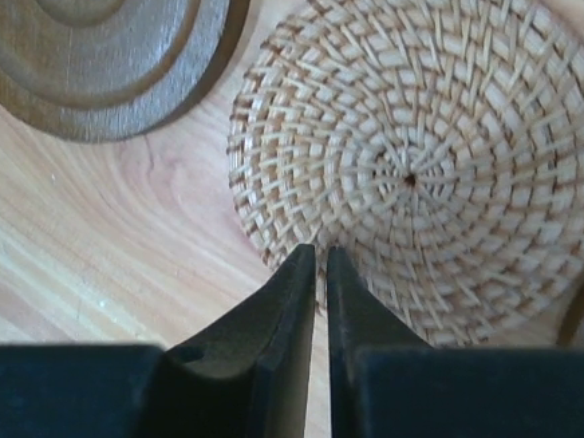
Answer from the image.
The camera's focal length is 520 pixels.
gripper lateral delta to the woven coaster at (425, 127) ... Right 1.1 inches.
TCP to the woven coaster at (425, 127) along tool axis ... 0.8 inches.
